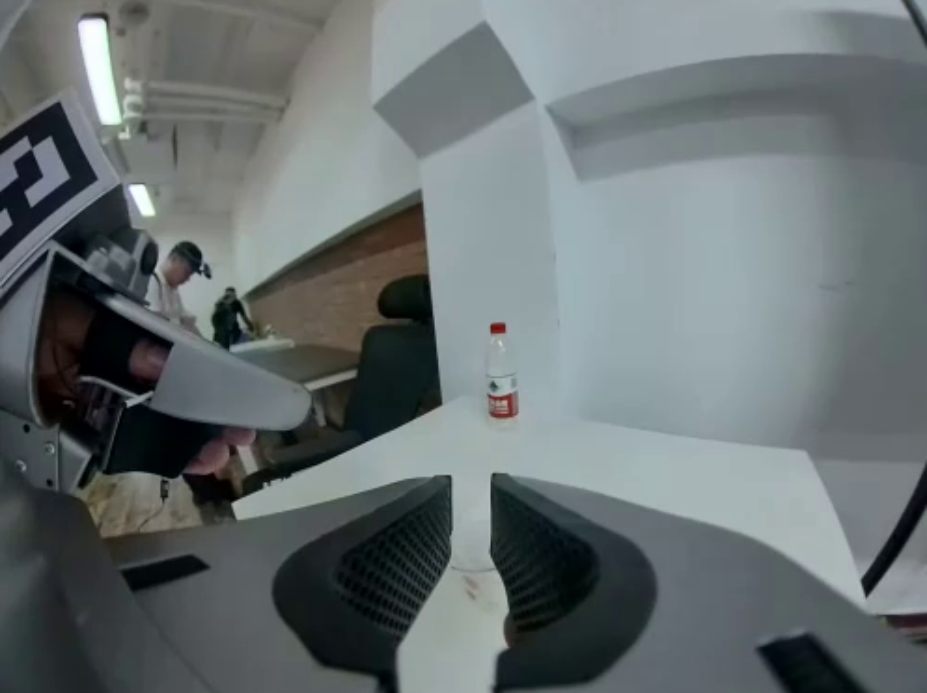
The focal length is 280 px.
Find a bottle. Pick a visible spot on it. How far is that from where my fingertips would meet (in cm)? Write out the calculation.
Where the fingertips would meet: at (448, 463), depth ≈ 10.7 cm
Bottle: at (500, 362), depth ≈ 52.9 cm
Forward = object depth - fingertip depth = 52.9 - 10.7 = 42.2 cm
Right of the fingertips ≈ 7.3 cm
Down from the fingertips ≈ 0.6 cm
Distance = √(forward² + right² + down²) = √(42.2² + 7.3² + 0.6²) = 42.8 cm
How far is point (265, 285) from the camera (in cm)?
278.4
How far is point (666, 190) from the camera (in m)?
0.526
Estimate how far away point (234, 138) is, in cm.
212.3
